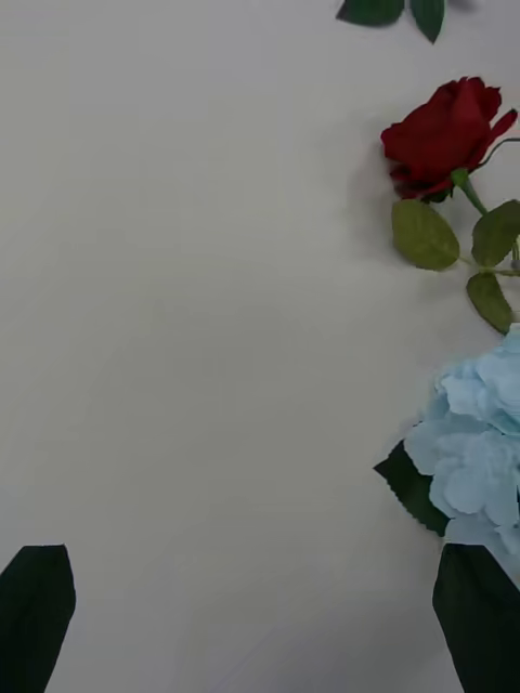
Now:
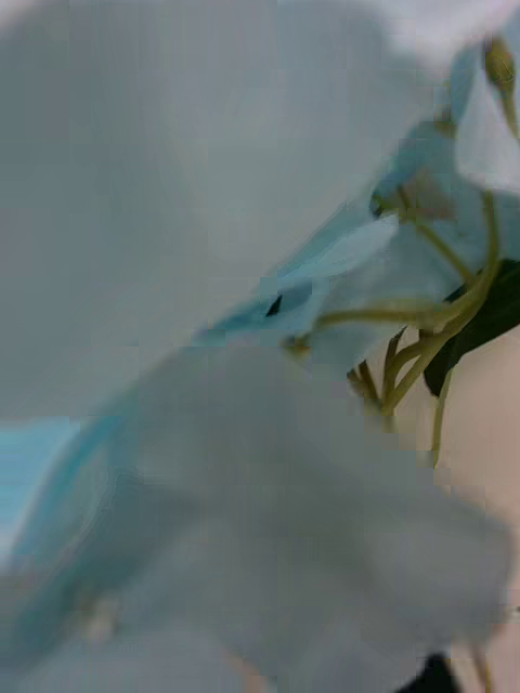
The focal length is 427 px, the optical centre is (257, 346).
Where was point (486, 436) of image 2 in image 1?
out of view
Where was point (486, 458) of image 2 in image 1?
out of view
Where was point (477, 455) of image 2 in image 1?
out of view
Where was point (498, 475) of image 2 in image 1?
out of view
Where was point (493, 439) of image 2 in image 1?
out of view
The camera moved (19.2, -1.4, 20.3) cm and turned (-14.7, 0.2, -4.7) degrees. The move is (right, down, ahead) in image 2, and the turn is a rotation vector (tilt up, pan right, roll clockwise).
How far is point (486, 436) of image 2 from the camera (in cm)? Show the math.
Same point in image 1: out of view, so can't triangulate
Depth by eye ~ 13.0 cm
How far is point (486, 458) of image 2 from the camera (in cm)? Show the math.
Same point in image 1: out of view, so can't triangulate
Depth by eye ~ 13.0 cm
